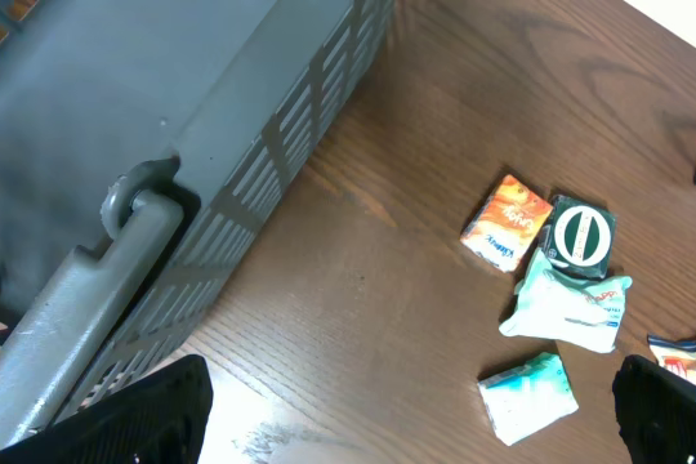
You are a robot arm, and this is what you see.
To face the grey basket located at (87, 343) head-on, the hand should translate 7.0 cm left and 1.0 cm up.
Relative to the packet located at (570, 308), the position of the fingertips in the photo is lower.
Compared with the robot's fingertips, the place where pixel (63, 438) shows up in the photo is lower.
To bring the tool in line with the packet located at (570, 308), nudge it right.
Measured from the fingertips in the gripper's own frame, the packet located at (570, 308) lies 14.1 cm right, 14.8 cm down and 22.8 cm forward.
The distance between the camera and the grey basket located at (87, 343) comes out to 9.1 cm.
